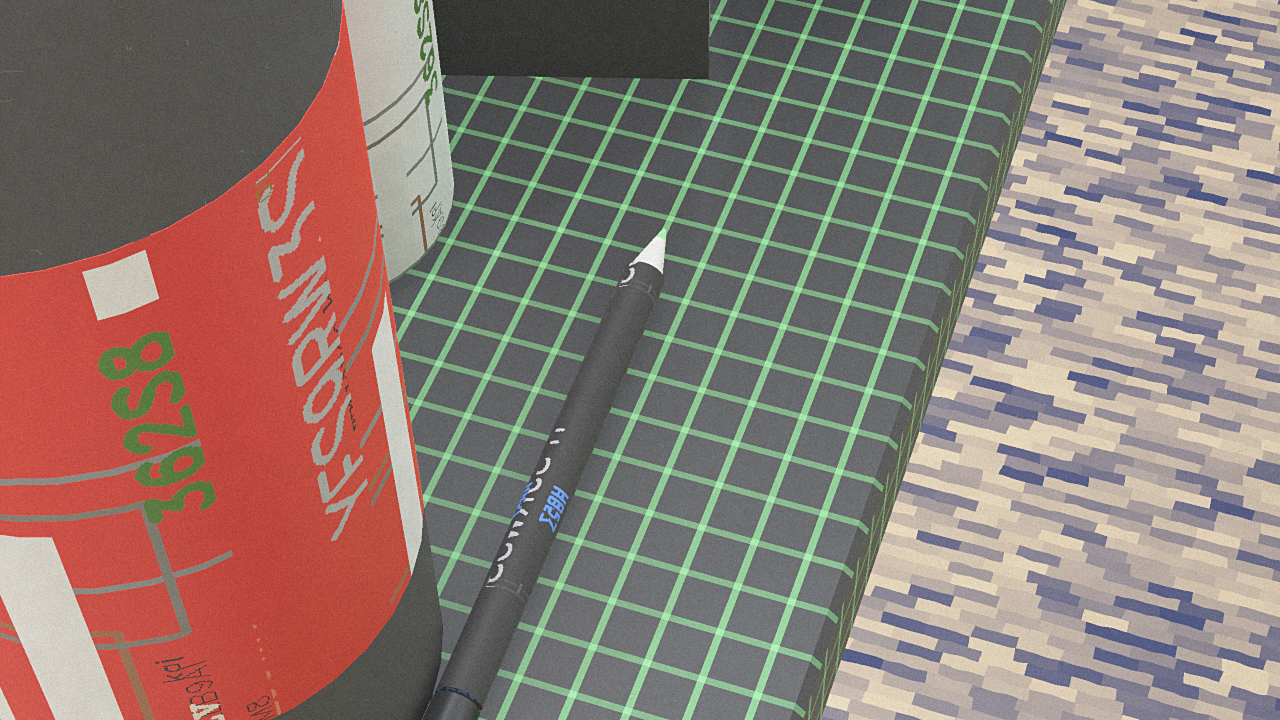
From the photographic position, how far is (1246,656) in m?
1.493

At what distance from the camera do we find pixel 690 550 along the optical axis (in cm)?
42.6

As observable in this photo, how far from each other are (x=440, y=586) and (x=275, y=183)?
155 mm

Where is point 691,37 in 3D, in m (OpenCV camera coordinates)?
(0.012, -0.073, 0.498)

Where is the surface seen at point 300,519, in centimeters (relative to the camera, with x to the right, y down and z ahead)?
(-5.0, 2.4, 32.9)

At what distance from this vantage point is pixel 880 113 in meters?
0.500

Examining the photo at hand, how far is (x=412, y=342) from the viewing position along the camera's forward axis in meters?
0.460

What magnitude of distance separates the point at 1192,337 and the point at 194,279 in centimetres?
146.7

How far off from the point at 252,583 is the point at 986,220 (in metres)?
0.231

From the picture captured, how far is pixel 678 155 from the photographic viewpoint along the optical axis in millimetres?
493

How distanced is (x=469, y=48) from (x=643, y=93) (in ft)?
0.134

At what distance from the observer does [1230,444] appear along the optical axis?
5.267 feet

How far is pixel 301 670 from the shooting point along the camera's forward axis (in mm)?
354

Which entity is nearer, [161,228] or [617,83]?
[161,228]

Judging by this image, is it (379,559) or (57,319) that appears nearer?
(57,319)

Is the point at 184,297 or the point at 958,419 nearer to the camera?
the point at 184,297

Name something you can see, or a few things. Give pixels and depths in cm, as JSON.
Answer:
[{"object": "pen", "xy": [549, 492], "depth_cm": 42.4}]

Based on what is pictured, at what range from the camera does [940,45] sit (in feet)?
1.685
